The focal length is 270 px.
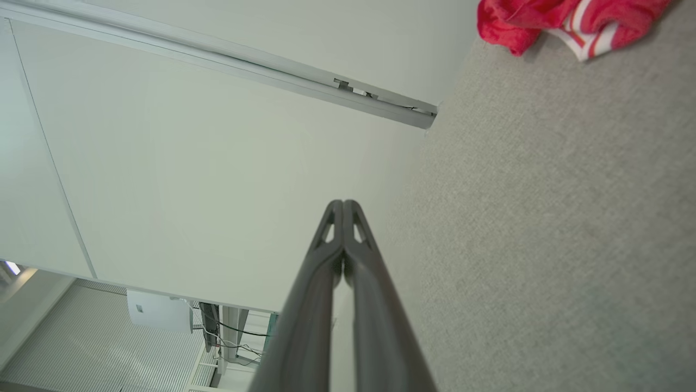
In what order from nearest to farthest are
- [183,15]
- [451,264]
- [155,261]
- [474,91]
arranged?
[451,264]
[474,91]
[183,15]
[155,261]

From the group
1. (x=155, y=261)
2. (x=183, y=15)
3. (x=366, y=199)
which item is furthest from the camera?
(x=155, y=261)

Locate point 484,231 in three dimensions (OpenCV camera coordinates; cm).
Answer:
(10.9, 3.0, 20.9)

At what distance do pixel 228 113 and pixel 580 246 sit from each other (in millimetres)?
720

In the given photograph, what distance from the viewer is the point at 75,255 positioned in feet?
3.248

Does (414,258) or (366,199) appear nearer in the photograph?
(414,258)

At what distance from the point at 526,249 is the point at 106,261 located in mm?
1362

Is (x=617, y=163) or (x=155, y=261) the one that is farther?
(x=155, y=261)

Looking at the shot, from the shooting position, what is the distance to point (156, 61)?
597mm

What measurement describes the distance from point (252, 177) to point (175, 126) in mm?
234

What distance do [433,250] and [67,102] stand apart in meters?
0.937

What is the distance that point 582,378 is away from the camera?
0.402 feet

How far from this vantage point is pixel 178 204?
0.839m

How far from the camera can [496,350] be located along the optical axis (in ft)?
0.563

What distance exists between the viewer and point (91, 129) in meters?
0.691

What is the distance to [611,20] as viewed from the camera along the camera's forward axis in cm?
13.5

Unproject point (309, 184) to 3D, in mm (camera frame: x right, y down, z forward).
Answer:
(-112, -24, 798)

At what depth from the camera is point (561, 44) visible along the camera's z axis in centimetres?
17.7

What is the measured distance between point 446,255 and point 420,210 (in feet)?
0.282

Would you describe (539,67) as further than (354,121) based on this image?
No

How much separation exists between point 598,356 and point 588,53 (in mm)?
164

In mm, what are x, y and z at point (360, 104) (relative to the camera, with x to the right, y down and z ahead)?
(33, -221, 660)

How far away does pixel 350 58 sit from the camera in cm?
59.7
